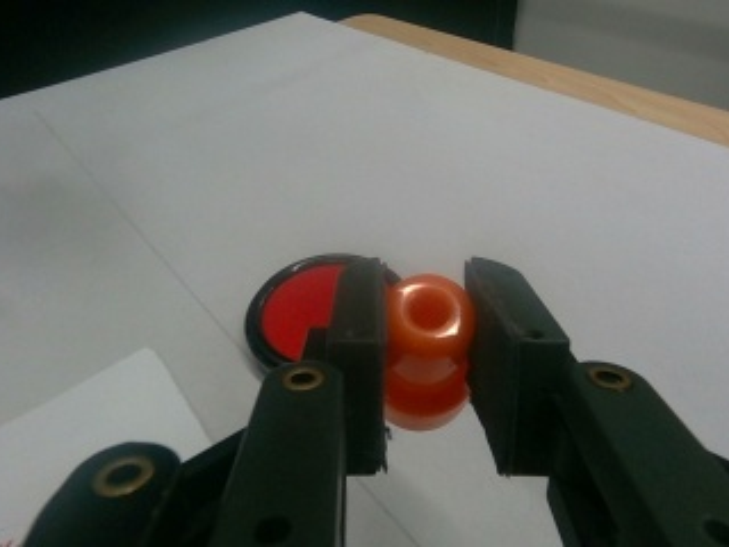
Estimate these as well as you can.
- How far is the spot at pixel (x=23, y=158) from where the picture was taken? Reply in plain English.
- The spot at pixel (x=23, y=158) sits about 34.2 centimeters away.
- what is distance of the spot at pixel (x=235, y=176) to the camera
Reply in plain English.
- The camera is 30.8 centimeters from the spot at pixel (x=235, y=176).
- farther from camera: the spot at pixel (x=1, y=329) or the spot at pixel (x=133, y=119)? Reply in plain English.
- The spot at pixel (x=133, y=119), I'd say.
